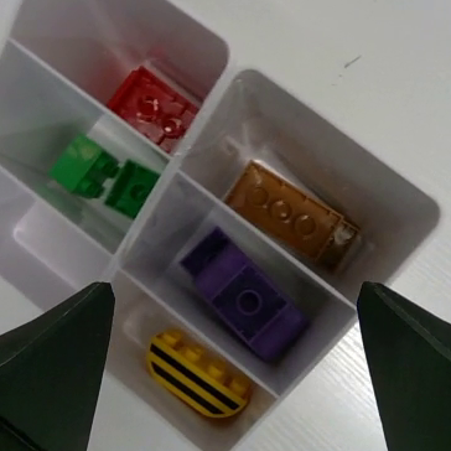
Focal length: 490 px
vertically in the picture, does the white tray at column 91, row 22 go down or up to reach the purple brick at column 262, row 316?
Down
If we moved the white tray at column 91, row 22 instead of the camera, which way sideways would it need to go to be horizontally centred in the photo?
Right
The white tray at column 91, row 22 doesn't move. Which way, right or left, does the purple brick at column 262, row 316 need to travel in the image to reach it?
Left
